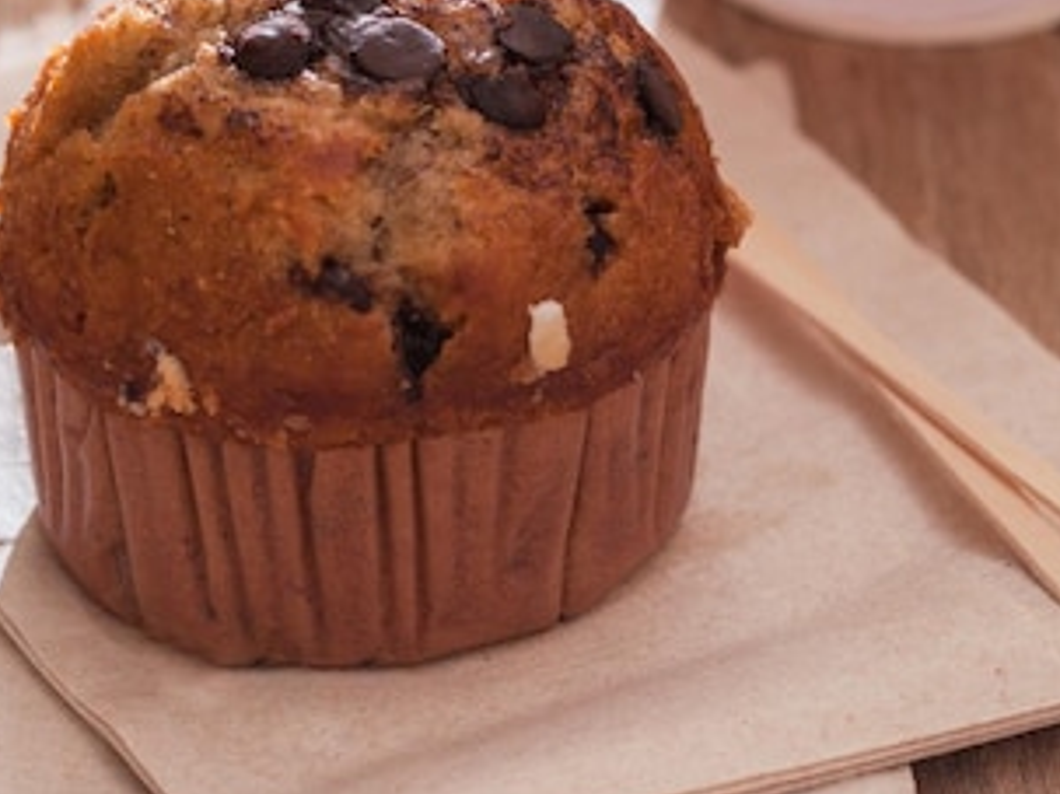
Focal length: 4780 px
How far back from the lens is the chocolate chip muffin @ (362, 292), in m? 0.486m
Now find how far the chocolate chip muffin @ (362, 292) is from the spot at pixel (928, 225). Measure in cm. 12.6cm
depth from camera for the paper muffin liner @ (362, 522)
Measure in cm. 49.4cm
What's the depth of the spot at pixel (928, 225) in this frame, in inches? 23.4in
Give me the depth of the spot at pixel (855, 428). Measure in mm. 542mm
